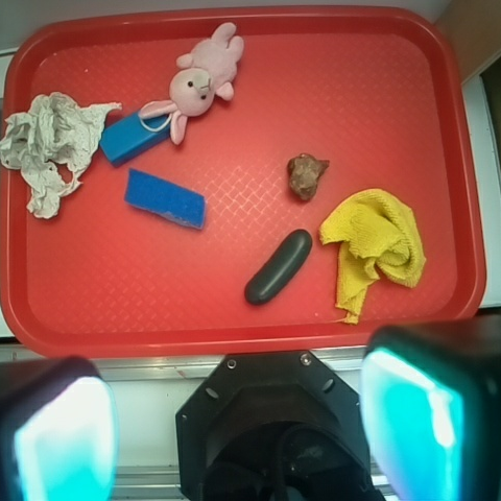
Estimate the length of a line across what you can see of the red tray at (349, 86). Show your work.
True span ≈ 39.8 cm
Opposite edges: (0, 191), (472, 169)
Span in the image = √((472 − 0)² + (191 − 169)²) = 473 px
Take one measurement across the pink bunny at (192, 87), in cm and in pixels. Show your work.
True span ≈ 9.0 cm
Opposite edges: (162, 114), (243, 45)
Span in the image = √((243 − 162)² + (114 − 45)²) = 106 px
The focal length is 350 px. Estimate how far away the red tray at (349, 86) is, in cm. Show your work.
Distance = focal length × true span / span in the image = 350 × 39.8 / 473 = 29.5 cm
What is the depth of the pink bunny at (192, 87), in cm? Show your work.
Distance = focal length × true span / span in the image = 350 × 9.0 / 106 = 29.7 cm
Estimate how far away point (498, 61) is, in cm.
28.2
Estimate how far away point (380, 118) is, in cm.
29.5
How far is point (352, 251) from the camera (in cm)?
27.2
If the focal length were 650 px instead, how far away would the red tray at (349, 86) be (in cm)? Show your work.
Distance = focal length × true span / span in the image = 650 × 39.8 / 473 = 54.7 cm
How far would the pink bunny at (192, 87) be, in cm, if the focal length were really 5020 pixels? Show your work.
Distance = focal length × true span / span in the image = 5020 × 9.0 / 106 = 426.2 cm
